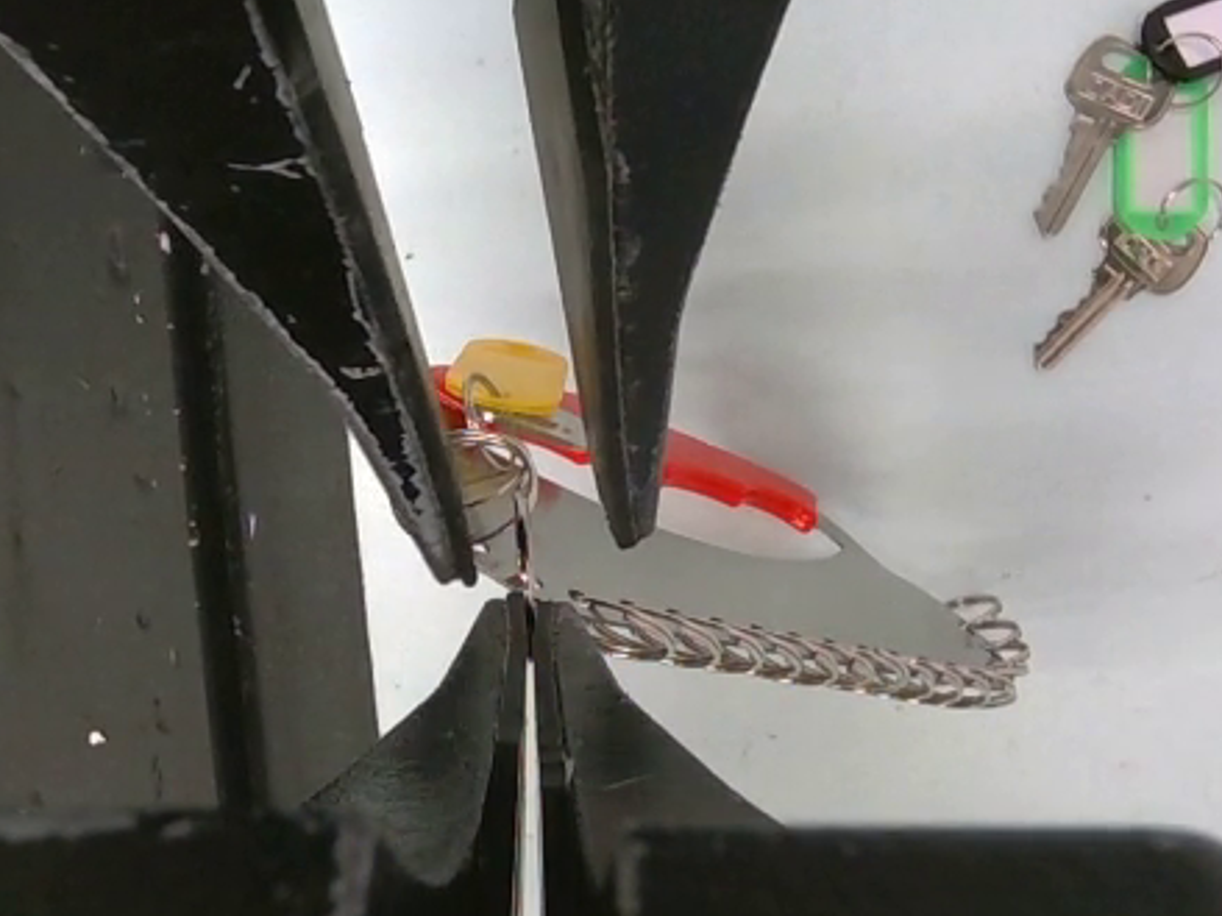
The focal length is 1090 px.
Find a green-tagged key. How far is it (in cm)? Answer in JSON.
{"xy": [1162, 157], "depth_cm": 27.4}
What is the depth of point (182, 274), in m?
0.282
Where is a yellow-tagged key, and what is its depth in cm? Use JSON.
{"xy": [524, 371], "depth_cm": 20.7}
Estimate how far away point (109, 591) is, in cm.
28.0
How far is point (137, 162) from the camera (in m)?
0.085
